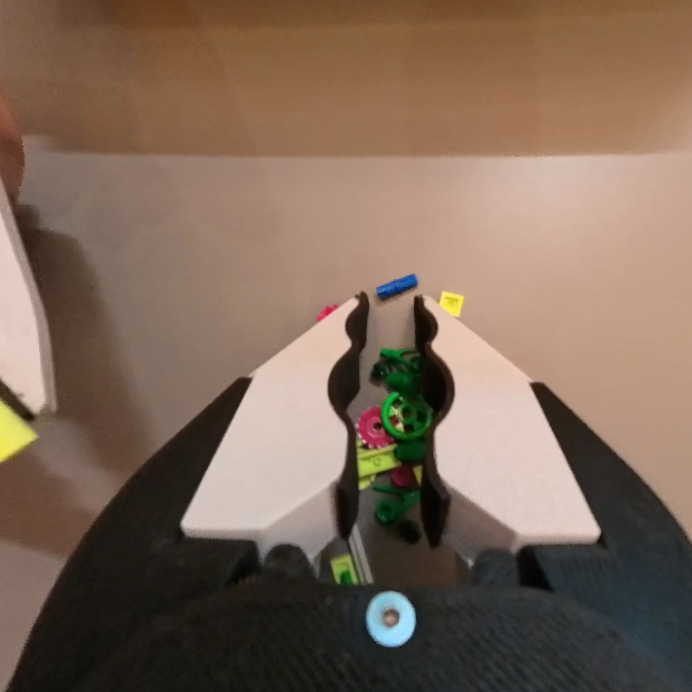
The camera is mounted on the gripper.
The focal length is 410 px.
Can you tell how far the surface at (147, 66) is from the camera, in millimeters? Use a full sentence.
From where the picture was taken, the surface at (147, 66) is about 185 millimeters away.
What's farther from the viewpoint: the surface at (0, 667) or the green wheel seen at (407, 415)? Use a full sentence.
Checking the surface at (0, 667) against the green wheel seen at (407, 415), the farther from the camera turns out to be the surface at (0, 667).
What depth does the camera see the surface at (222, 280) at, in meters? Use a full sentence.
Relative to the camera, the surface at (222, 280) sits at a depth of 0.173 meters.
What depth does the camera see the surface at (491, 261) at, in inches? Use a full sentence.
Looking through the camera, the surface at (491, 261) is about 5.8 inches away.
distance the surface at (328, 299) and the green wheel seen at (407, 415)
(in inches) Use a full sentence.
The distance from the surface at (328, 299) to the green wheel seen at (407, 415) is 2.1 inches.
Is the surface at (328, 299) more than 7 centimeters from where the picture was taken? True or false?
true
